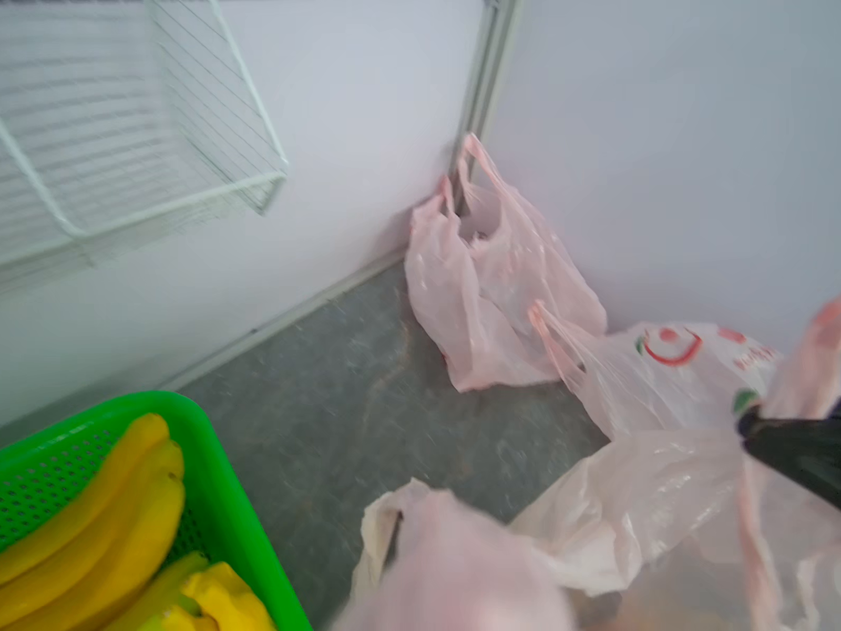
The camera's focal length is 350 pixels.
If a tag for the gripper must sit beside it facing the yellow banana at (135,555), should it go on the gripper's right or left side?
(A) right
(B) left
B
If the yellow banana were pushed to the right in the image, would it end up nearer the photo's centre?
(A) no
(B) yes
B
